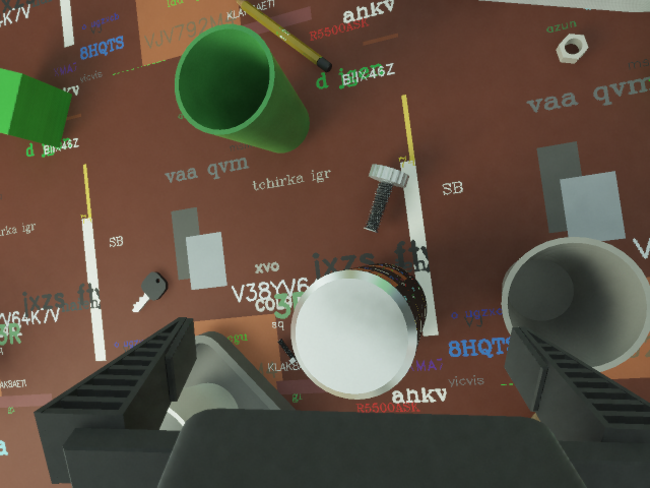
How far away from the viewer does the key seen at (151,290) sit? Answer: Approximately 15.4 inches
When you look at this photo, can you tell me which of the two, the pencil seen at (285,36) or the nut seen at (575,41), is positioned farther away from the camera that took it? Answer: The pencil
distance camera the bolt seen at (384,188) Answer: Approximately 12.8 inches
